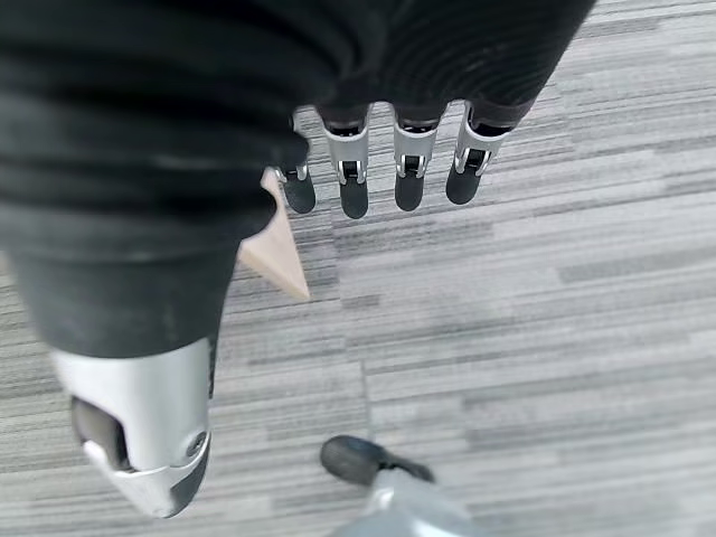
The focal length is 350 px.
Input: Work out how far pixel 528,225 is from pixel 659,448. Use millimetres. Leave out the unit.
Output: 395
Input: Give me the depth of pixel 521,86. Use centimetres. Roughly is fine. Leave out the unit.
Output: 9
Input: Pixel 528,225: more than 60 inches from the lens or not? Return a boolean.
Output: False
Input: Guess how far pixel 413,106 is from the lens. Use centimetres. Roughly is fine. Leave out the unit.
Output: 10
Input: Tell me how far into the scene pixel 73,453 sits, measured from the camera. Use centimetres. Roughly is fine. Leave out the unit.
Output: 64
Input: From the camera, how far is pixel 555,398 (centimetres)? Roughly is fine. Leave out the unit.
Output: 56
